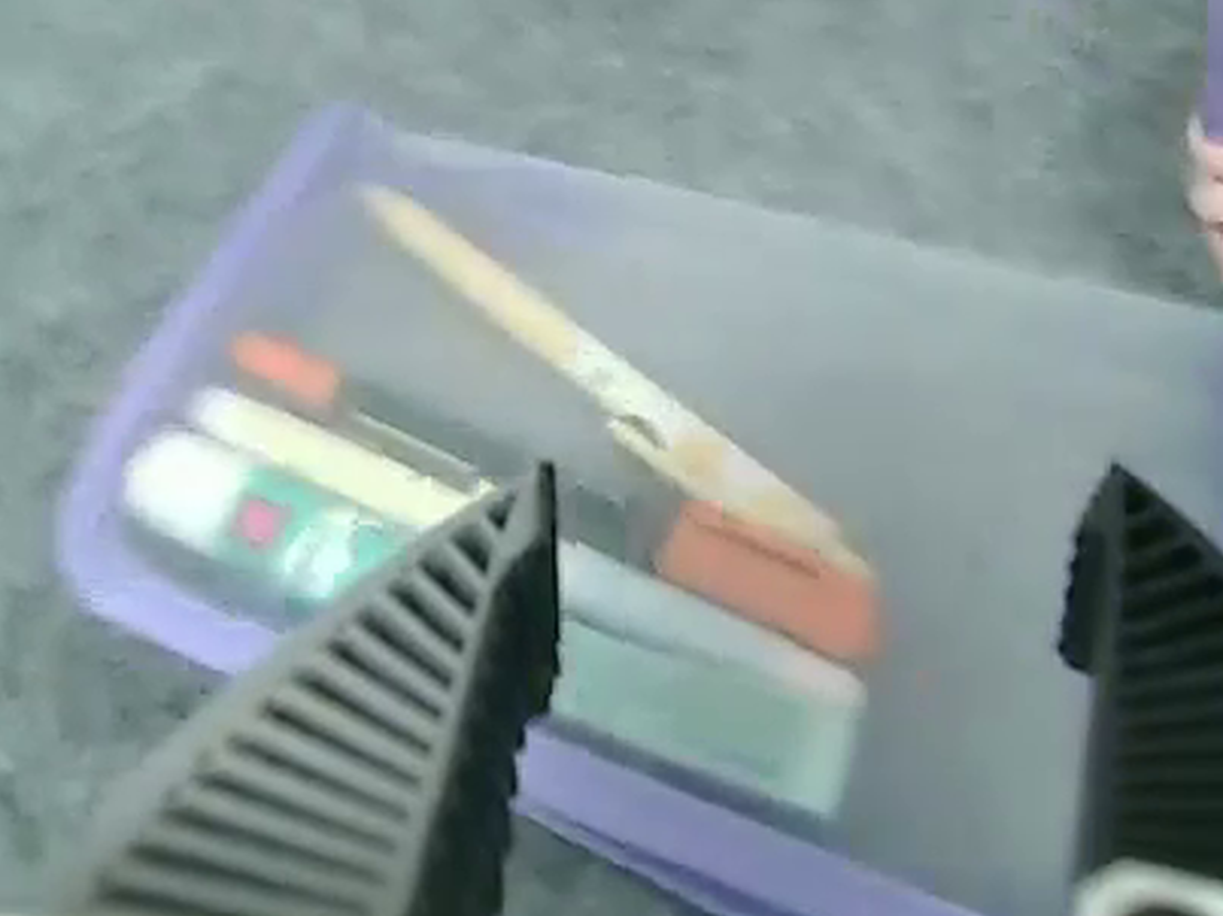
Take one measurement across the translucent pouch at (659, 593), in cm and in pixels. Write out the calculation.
Real size ~ 13.9 cm
Endpoints: (549, 823), (837, 227)
Size in the image = sqrt((837 - 549)**2 + (823 - 227)**2) = 662 px
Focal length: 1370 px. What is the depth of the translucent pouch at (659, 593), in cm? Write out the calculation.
Depth = focal length * real size / size in the image = 1370 * 13.9 / 662 = 28.8 cm
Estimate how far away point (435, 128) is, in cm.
33.6
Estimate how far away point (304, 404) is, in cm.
29.1
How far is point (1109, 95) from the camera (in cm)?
32.5
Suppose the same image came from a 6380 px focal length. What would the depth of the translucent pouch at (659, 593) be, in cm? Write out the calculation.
Depth = focal length * real size / size in the image = 6380 * 13.9 / 662 = 134.0 cm
